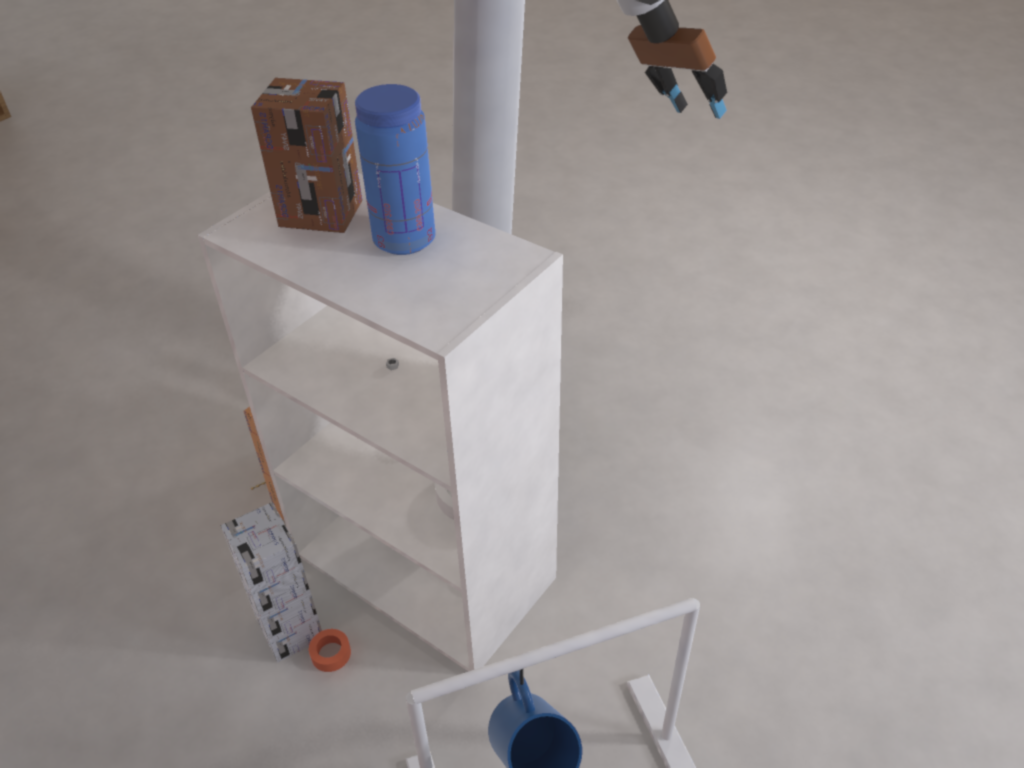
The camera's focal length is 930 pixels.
In this image, the depth of the box at (308, 153) is roughly 0.881 meters.
From where the picture was taken, the jar at (395, 168) is about 0.838 meters away.
Subtracting the depth of the mug at (536, 736) from that of the spot at pixel (842, 734) gives 0.145 meters.
